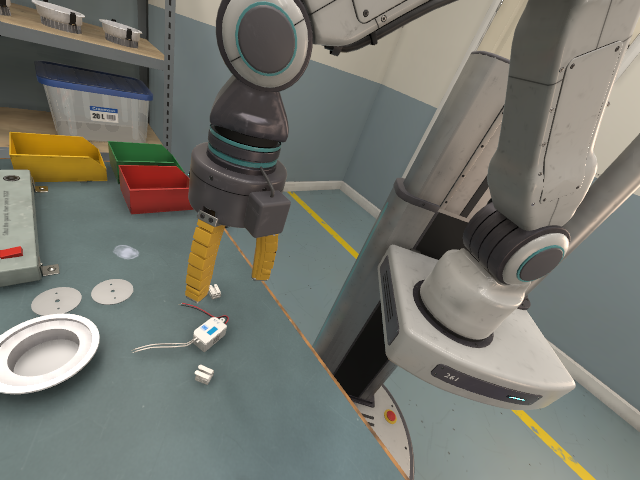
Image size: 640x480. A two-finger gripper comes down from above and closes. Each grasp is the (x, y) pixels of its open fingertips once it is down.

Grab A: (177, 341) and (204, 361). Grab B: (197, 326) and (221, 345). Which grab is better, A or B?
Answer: B

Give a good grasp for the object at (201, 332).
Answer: [[181, 349], [233, 326]]

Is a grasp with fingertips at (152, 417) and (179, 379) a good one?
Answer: No

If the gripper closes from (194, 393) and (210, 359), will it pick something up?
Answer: Yes

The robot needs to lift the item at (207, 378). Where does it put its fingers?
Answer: [[196, 388], [211, 364]]

